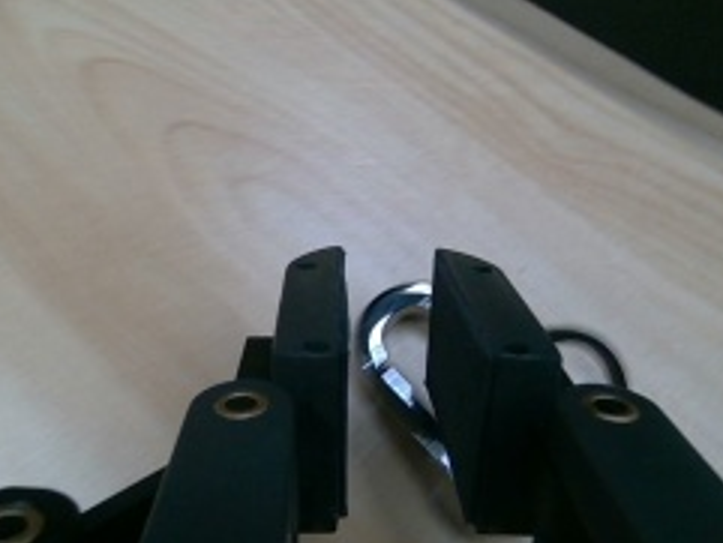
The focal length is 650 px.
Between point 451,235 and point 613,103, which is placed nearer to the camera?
point 451,235

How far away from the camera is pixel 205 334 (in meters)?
0.12

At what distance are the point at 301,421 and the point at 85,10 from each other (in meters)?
0.14

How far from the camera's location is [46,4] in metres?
0.16

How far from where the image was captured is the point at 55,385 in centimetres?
11.7

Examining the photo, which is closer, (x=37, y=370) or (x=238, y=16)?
(x=37, y=370)

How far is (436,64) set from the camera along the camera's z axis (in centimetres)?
16.0

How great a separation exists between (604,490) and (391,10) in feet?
0.46

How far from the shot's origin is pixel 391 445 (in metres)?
0.12

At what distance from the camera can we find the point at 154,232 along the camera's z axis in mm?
133

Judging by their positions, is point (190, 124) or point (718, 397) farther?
point (190, 124)

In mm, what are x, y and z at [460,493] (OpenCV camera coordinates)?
(12, 28, 82)

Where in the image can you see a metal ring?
(391, 352)

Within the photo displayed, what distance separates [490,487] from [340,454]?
1.8 centimetres

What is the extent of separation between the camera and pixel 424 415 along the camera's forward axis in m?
0.12

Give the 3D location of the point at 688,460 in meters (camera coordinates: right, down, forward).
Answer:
(0.031, 0.018, 0.063)

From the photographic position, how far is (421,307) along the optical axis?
0.13 m

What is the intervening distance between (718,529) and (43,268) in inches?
4.75
